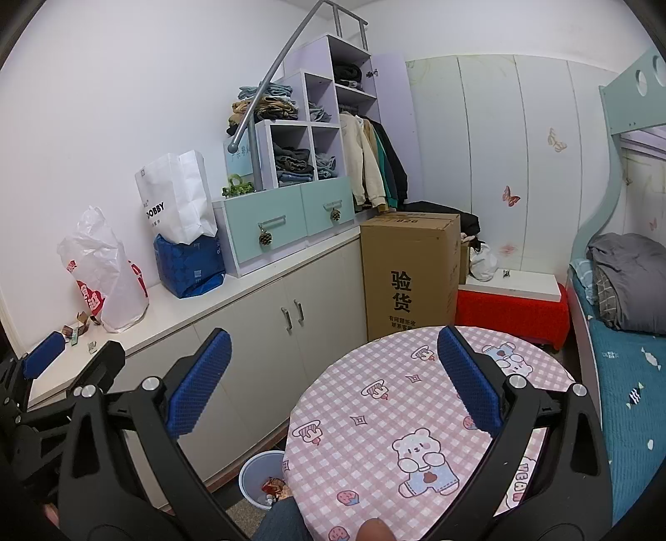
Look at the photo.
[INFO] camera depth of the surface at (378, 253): 124.5 centimetres
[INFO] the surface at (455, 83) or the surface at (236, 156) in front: the surface at (236, 156)
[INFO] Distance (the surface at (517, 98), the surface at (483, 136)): 37.6 centimetres
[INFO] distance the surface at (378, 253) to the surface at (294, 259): 42.7 centimetres
